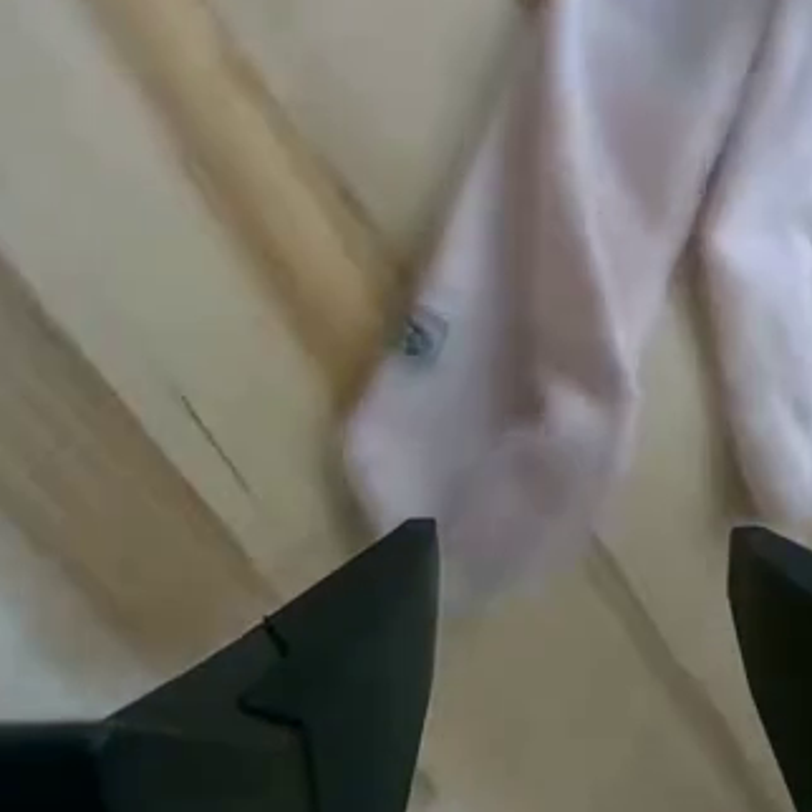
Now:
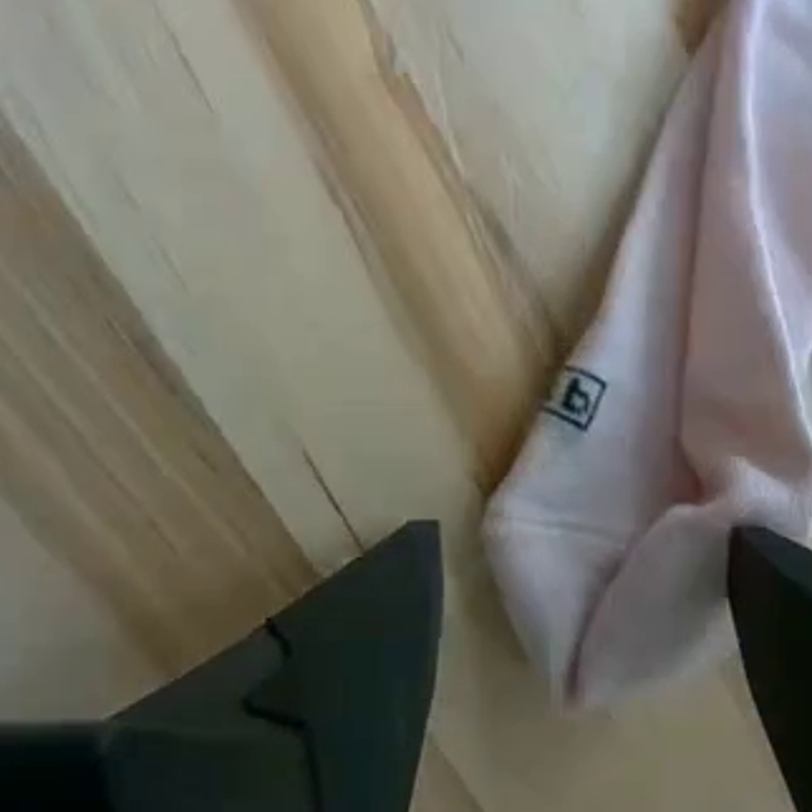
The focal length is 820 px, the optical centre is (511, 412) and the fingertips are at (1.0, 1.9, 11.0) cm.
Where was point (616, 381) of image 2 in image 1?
[458, 319]
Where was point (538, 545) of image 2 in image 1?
[393, 467]
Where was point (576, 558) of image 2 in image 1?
[428, 478]
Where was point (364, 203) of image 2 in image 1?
[214, 172]
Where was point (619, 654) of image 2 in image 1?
[476, 563]
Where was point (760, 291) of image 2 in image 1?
[580, 242]
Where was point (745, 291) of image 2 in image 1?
[567, 242]
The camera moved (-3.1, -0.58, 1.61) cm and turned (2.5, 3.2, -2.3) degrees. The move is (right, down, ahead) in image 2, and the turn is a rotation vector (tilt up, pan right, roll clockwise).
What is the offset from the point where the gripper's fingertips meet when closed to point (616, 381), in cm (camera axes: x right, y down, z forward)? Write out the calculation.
Match in image 1: (458, 319)
Lens distortion: small
Corrected for the turn = (458, 319) rotated by (-2.5, -3.2, 2.3) degrees = (415, 352)
Disparity in x = 415 - 616 = -201 px
Pixels from centre = 415 - 511 = -96 px
Depth = (focal length * move right - pixels from centre * move ahead) / disparity = (820 * (-3.1) - (-96) * 1.61) / (-201) = (-2542 - (-154.56)) / (-201) = -2387.44 / (-201) = 11.9 cm
Right of the camera = (x - centre x) * depth / focal length = (616 - 511) * 11.9 / 820 = 1.5 cm
Down from the camera = (y - centre y) * depth / focal length = (381 - 412) * 11.9 / 820 = -0.4 cm
From the fingertips = (right, down, depth) - fingertips = (1.5, -0.4, 11.9) - (1.0, 1.9, 11.0) = (0.5, -2.3, 0.9) cm
Is that point where the fingertips would close? no
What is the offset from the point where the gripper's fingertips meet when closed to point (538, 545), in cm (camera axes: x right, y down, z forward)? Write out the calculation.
Match in image 1: (393, 467)
Lens distortion: small
Corrected for the turn = (393, 467) rotated by (-2.5, -3.2, 2.3) degrees = (342, 498)
Disparity in x = 342 - 538 = -196 px
Pixels from centre = 342 - 511 = -169 px
Depth = (focal length * move right - pixels from centre * move ahead) / disparity = (820 * (-3.1) - (-169) * 1.61) / (-196) = (-2542 - (-272.09)) / (-196) = -2269.91 / (-196) = 11.6 cm
Right of the camera = (x - centre x) * depth / focal length = (538 - 511) * 11.6 / 820 = 0.4 cm
Down from the camera = (y - centre y) * depth / focal length = (545 - 412) * 11.6 / 820 = 1.9 cm
From the fingertips = (right, down, depth) - fingertips = (0.4, 1.9, 11.6) - (1.0, 1.9, 11.0) = (-0.6, 0.0, 0.6) cm
Is that point where the fingertips would close? maybe
